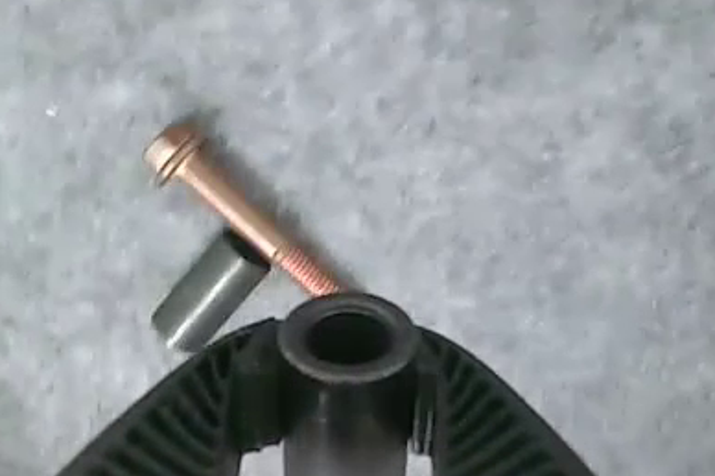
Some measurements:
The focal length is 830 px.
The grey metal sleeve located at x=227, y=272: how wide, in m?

The width of the grey metal sleeve located at x=227, y=272 is 0.017 meters.

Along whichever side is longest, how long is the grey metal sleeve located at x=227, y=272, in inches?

Taking its longest dimension, the grey metal sleeve located at x=227, y=272 measures about 1.5 inches.

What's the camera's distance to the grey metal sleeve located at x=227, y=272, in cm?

The z-distance from the camera to the grey metal sleeve located at x=227, y=272 is 23.3 centimeters.

